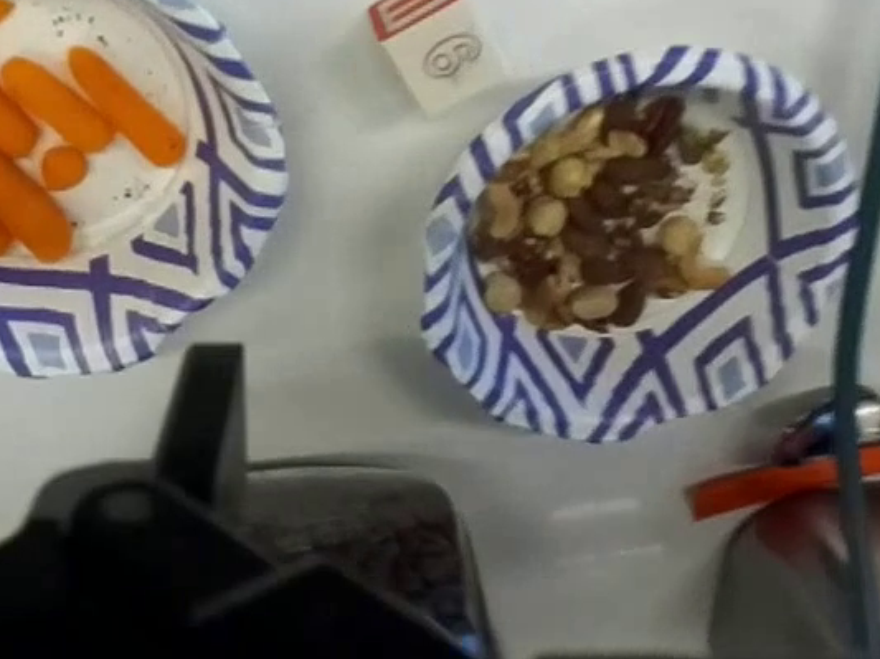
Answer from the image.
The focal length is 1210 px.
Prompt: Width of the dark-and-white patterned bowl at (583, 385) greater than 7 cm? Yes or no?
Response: Yes

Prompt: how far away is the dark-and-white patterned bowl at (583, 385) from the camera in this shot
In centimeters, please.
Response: 44

